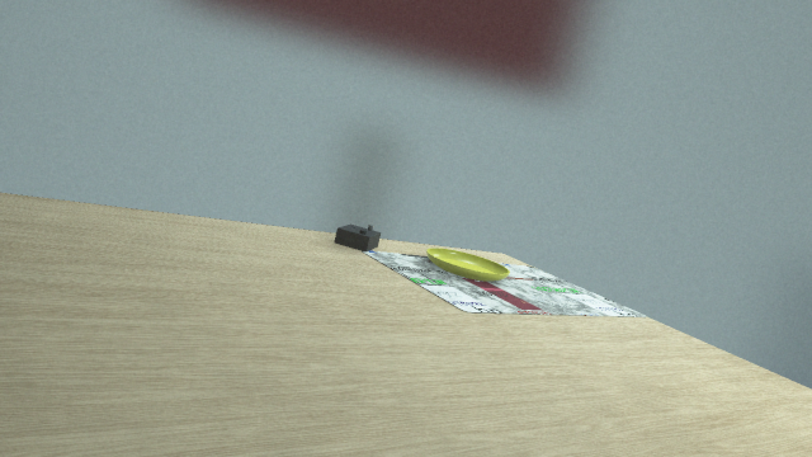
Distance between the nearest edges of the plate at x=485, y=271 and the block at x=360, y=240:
3.9 inches
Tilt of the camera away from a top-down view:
81 degrees
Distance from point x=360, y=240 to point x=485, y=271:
10.3 inches
